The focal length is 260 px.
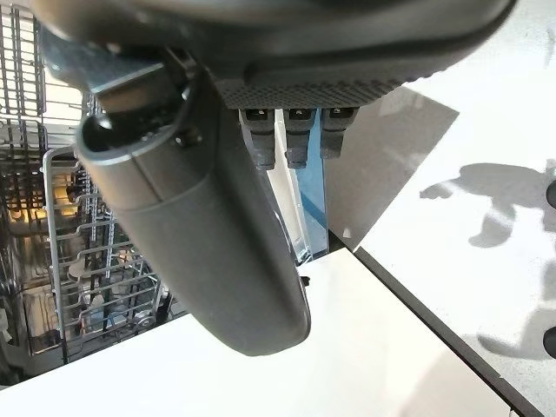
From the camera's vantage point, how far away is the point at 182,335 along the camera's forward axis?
40.3 centimetres

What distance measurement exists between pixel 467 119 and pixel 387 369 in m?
0.576

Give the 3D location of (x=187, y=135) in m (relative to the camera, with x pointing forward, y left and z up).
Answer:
(0.051, 0.017, 0.016)

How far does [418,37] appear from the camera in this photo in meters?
0.054

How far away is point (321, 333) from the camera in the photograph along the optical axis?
51.4 centimetres

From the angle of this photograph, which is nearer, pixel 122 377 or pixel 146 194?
pixel 146 194

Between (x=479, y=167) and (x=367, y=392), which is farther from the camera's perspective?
(x=479, y=167)

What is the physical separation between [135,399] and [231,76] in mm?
385

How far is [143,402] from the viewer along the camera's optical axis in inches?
12.36

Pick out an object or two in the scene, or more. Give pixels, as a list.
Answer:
- floor (486,226)

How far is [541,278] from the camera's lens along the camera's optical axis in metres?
0.569

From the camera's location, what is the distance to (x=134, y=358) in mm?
350

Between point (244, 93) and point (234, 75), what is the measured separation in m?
0.012

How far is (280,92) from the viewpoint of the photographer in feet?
0.247

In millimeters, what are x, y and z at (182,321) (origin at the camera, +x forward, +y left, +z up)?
(422, 148, -164)

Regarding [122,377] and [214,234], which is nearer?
[214,234]

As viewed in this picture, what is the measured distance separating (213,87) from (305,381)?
0.467 metres

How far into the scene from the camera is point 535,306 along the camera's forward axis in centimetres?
58.1
